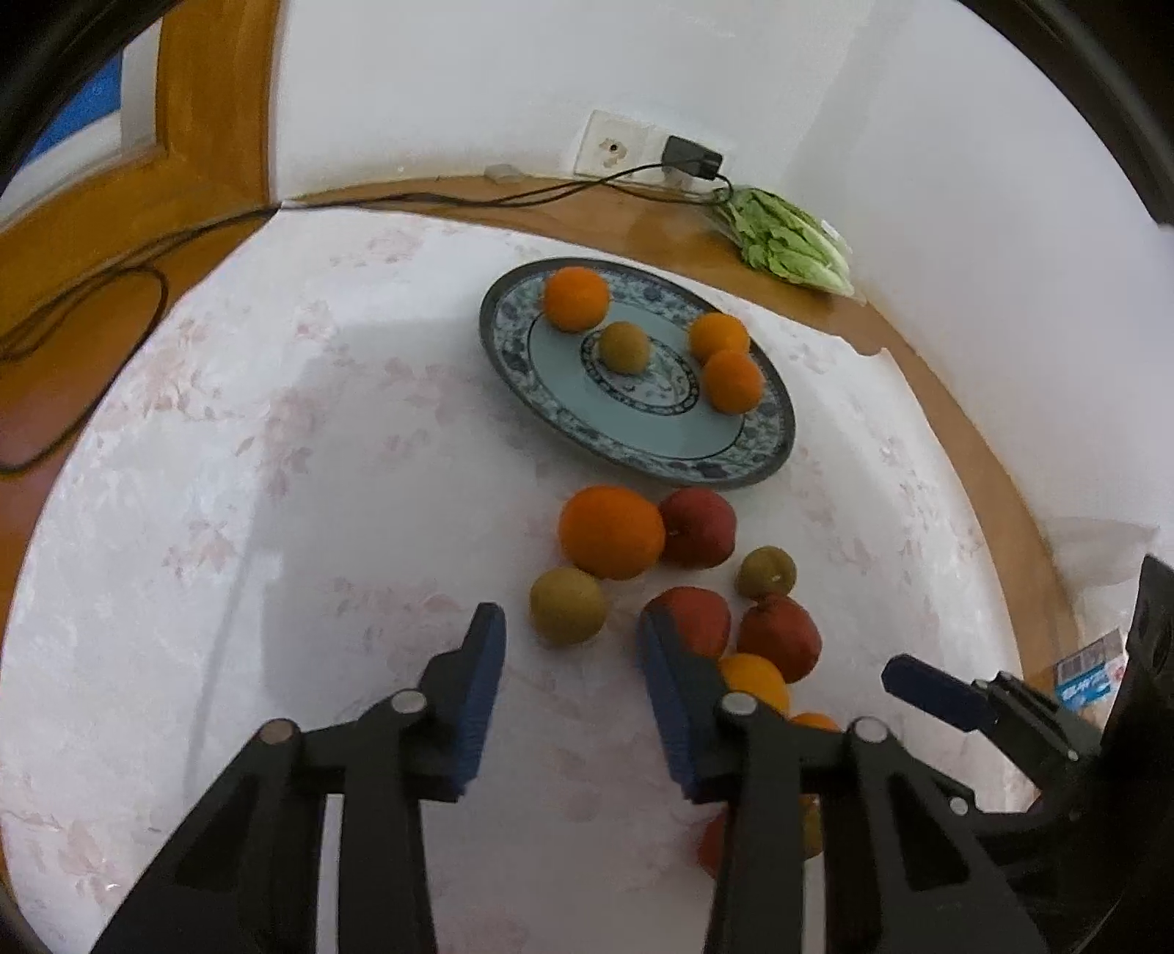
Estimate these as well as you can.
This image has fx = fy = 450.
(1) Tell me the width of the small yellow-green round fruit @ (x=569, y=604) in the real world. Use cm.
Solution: Roughly 2.4 centimeters.
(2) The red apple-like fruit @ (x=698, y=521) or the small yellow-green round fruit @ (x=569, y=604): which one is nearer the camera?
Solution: The small yellow-green round fruit.
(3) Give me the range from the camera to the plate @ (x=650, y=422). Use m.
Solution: Roughly 0.208 meters.
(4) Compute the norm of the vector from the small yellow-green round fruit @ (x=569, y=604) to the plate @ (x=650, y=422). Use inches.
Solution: Roughly 4.3 inches.
